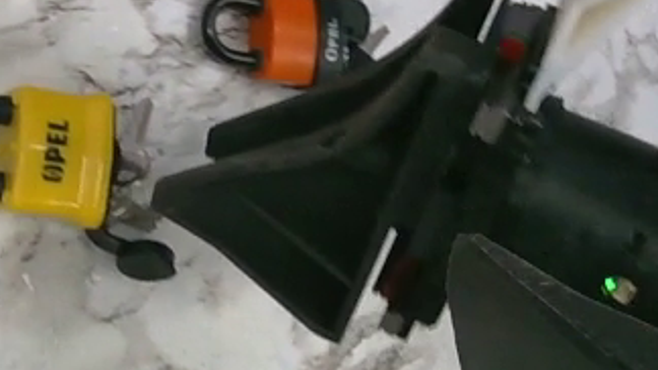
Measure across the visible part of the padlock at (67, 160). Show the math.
True size ≈ 4.7 cm
Edge pixels: (41, 213), (100, 95)
Apparent size = √((100 - 41)² + (213 - 95)²) = 132 px
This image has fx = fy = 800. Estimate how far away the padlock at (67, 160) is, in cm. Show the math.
Distance = focal length · true size / apparent size = 800 · 4.7 / 132 = 28.5 cm
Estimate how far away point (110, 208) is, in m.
0.317
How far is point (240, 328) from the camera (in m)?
0.364
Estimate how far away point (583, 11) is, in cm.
19.4
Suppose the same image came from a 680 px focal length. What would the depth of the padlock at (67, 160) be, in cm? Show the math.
Distance = focal length · true size / apparent size = 680 · 4.7 / 132 = 24.2 cm
